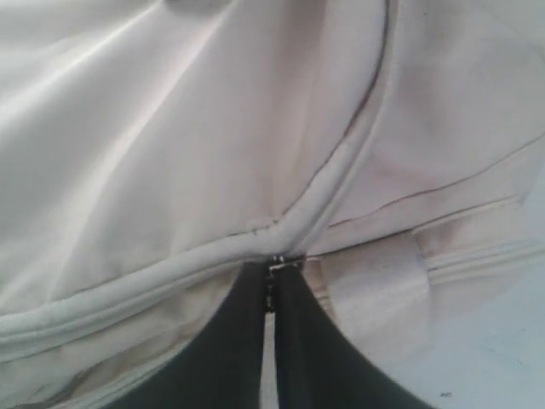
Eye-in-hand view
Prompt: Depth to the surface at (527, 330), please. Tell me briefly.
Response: Looks like 275mm.

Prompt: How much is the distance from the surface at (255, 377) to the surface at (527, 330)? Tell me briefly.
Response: Approximately 274mm.

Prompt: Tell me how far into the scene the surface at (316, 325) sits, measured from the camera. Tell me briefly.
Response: Roughly 85mm from the viewpoint.

